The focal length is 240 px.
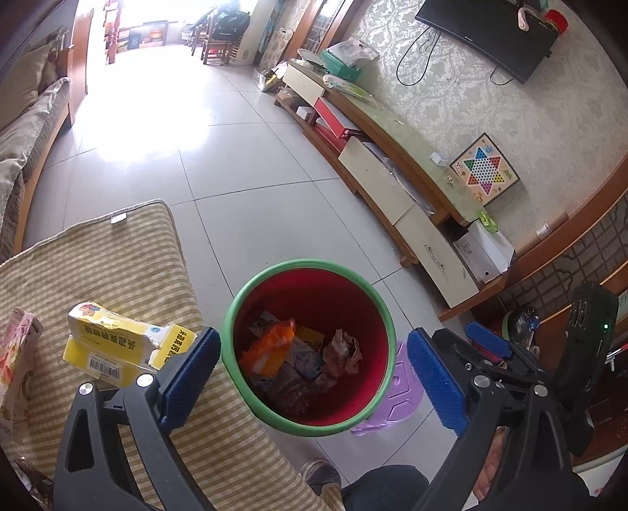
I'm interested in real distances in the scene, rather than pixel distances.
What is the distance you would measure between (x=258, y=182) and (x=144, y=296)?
923 mm

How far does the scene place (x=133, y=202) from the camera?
0.736m

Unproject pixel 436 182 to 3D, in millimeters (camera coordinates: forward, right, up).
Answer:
(854, 494, 334)

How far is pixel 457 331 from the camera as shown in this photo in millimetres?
1052

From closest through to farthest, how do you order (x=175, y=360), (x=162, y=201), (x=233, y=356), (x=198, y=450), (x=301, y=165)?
(x=175, y=360), (x=198, y=450), (x=233, y=356), (x=162, y=201), (x=301, y=165)

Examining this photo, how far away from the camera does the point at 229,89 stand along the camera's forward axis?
1.512 m

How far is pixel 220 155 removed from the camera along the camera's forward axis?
1.047 meters

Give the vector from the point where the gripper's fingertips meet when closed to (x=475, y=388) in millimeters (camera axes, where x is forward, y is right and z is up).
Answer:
(-69, 56, -8)

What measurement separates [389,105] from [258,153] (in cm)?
91.0

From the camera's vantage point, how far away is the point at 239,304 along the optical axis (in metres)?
0.290

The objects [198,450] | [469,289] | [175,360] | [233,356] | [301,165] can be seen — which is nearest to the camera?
[175,360]

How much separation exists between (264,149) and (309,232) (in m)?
0.589

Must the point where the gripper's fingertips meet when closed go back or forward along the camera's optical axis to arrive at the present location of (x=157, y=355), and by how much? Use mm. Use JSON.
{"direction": "forward", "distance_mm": 28}

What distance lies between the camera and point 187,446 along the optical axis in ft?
0.529

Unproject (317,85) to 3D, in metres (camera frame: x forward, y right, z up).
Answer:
(1.152, 0.017, 1.067)

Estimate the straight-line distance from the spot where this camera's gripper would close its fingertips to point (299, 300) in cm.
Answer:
29.8

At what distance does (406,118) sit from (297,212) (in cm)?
95.8

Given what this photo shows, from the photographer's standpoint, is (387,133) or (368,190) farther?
(368,190)

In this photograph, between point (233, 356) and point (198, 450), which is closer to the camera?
point (198, 450)

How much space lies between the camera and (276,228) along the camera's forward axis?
94.4 cm

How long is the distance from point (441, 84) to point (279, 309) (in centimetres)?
145.7

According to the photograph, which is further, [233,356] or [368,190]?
[368,190]

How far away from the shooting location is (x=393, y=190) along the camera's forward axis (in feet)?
3.406

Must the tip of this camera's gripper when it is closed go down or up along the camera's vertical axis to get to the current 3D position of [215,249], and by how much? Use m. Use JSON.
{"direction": "up", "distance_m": 0.088}

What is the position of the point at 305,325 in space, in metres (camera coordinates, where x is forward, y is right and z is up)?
(0.479, -0.019, -0.124)

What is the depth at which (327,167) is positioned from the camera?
1318mm

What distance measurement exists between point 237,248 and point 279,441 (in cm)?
65.5
